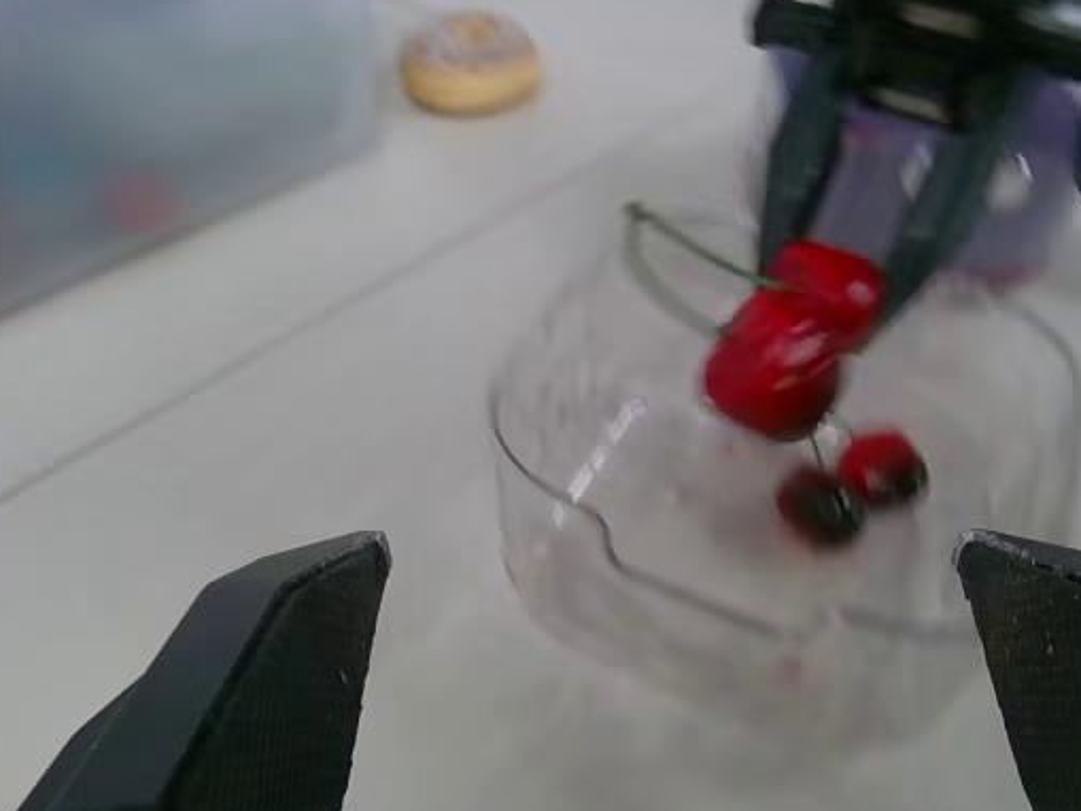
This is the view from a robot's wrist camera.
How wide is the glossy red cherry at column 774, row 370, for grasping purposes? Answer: ~1.2 inches
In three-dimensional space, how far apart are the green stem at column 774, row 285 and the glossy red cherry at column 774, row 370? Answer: ~0.8 inches
